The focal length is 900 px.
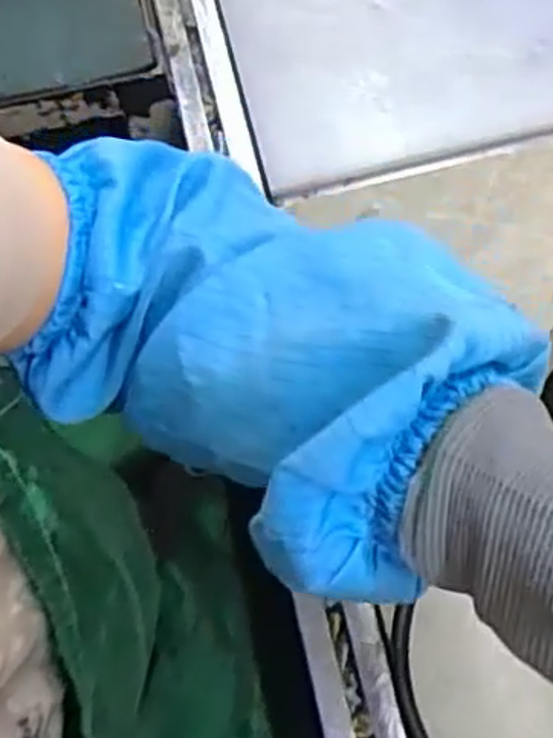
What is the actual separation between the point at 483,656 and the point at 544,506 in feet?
0.965

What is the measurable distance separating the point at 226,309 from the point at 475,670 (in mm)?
282

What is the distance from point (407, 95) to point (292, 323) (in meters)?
0.346

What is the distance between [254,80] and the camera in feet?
1.880

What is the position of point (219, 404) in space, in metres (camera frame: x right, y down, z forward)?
(-0.017, 0.010, 0.282)

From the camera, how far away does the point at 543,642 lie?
0.217 metres

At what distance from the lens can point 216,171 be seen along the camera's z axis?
0.325 meters

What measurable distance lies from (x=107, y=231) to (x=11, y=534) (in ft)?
0.341

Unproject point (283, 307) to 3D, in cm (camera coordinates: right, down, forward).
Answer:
(0.2, -2.0, 28.0)

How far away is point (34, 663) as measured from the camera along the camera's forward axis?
0.981 feet

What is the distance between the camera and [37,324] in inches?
12.39

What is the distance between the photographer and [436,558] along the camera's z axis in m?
0.248

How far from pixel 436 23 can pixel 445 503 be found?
1.441ft

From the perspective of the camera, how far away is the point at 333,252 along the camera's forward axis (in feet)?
0.944

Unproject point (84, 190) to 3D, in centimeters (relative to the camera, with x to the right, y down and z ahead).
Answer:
(-6.8, -6.5, 31.9)

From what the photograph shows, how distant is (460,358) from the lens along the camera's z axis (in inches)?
9.14

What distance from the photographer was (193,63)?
1.916ft
